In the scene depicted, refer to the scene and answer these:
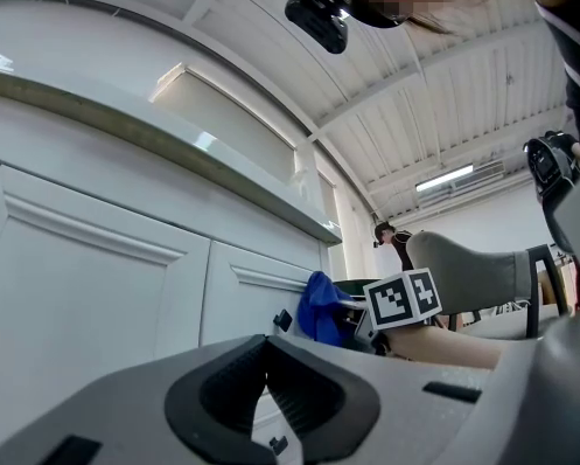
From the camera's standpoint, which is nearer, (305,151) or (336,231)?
(336,231)

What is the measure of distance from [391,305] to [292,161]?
2229mm

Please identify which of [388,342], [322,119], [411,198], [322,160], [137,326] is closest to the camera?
[137,326]

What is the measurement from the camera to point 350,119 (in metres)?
2.316

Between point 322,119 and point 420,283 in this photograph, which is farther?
point 322,119

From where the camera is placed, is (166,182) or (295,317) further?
(295,317)

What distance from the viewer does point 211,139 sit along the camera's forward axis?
0.787 feet

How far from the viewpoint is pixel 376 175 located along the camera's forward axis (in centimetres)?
333.7

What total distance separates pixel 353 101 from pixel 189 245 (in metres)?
2.698

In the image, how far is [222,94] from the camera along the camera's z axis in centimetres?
154.7

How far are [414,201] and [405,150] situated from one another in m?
1.773

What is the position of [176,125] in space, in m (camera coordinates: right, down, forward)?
(-0.149, -0.153, 0.197)

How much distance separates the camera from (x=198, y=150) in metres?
0.217

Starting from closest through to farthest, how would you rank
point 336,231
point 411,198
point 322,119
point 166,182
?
1. point 166,182
2. point 336,231
3. point 322,119
4. point 411,198

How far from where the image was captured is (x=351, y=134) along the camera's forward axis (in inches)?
100.41

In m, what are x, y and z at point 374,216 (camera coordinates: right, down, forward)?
(2.082, -0.414, 4.269)

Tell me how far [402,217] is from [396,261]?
3.785 feet

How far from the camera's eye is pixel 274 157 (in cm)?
189.5

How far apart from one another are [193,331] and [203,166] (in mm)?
230

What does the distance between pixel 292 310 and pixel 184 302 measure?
20.6cm

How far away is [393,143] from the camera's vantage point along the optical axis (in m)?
2.636

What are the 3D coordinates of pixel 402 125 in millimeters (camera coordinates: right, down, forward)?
(1720, -1638, 2338)

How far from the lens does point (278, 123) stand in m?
2.006
